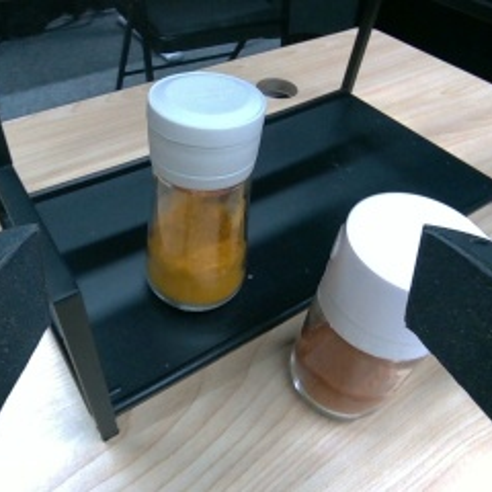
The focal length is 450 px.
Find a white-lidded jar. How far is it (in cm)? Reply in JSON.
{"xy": [206, 107], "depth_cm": 20.3}
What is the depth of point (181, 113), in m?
0.198
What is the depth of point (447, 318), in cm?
8.9
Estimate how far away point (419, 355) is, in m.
0.197
